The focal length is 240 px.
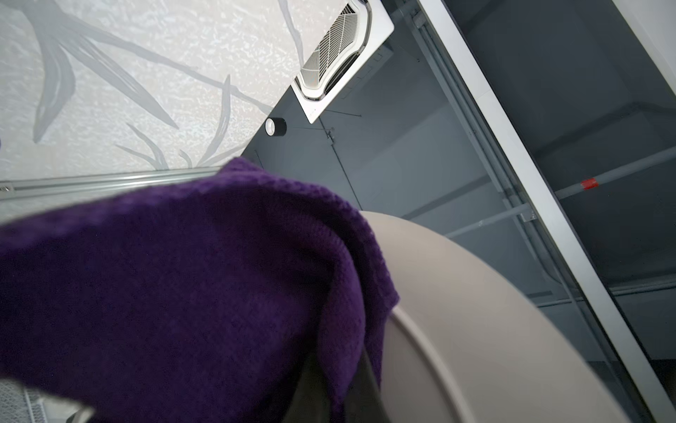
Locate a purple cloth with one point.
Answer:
(182, 292)

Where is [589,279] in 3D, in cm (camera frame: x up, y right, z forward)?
(-31.2, 121.7, 113.7)

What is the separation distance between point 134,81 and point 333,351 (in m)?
0.603

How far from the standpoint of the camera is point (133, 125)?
537mm

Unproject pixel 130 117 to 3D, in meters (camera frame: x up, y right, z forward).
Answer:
(0.189, -0.448, 0.514)

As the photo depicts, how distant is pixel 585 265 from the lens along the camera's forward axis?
1135 millimetres

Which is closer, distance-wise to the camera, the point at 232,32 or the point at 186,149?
the point at 232,32

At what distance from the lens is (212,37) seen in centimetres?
44.0

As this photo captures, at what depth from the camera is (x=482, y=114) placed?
1.306m

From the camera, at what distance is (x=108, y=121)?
497 millimetres

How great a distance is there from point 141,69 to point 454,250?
0.586m

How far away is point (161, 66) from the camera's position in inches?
17.57

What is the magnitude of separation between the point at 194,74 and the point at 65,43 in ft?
0.593

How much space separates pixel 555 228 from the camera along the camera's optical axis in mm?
1185

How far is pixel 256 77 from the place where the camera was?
0.571m

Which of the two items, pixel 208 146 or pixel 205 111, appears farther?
pixel 208 146

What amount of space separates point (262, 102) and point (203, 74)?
0.569 feet

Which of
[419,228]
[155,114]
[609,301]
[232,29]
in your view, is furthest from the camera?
[609,301]
